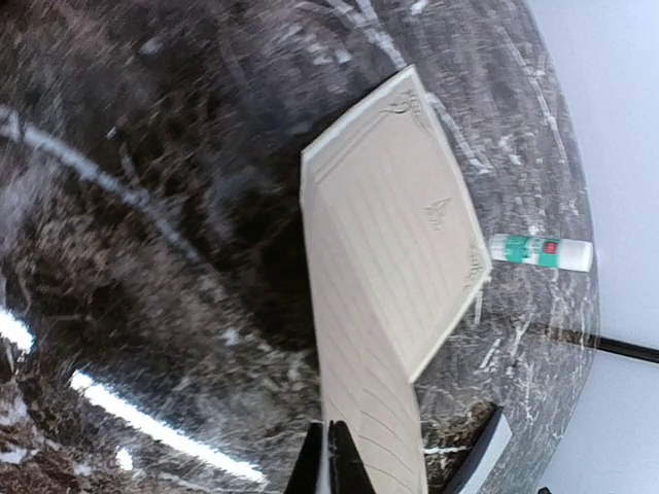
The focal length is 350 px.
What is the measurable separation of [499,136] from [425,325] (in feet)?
0.612

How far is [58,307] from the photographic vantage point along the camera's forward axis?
0.115 m

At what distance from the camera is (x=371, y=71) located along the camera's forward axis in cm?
19.2

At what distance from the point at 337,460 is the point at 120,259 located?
0.113m

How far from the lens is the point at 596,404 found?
0.704 metres

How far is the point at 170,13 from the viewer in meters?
0.125

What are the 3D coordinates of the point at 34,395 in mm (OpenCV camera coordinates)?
(-123, 63, 108)

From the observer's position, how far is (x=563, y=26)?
341 millimetres

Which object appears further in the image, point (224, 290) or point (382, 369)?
point (382, 369)

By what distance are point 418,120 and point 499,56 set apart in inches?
6.55

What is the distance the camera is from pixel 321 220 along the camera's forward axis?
18.1 cm

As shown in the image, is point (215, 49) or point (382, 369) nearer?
point (215, 49)

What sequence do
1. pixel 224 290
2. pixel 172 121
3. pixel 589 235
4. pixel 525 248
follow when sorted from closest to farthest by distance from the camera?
pixel 172 121
pixel 224 290
pixel 525 248
pixel 589 235

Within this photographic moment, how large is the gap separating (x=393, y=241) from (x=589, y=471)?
94.4 centimetres

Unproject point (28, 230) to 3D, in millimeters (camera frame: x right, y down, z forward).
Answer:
(-115, -7, 106)

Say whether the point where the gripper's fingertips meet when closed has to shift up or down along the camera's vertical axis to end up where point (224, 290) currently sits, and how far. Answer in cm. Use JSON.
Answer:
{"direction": "up", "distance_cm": 3.5}

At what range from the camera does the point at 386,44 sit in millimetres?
198

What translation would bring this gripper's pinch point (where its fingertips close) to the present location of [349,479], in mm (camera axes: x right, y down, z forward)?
(4, -5, -29)

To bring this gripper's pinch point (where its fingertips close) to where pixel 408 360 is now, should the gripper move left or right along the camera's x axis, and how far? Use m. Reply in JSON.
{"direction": "right", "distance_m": 0.058}

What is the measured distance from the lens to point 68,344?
0.386ft

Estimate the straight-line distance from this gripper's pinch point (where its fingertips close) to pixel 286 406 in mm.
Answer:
98

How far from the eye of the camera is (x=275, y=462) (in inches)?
7.16

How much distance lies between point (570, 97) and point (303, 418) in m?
0.567

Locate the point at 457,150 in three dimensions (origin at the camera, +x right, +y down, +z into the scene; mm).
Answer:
(103, -74, 246)

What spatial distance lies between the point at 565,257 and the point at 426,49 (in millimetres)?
187

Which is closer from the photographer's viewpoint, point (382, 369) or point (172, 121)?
point (172, 121)

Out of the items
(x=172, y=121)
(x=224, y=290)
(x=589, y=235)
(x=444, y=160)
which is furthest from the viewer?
(x=589, y=235)
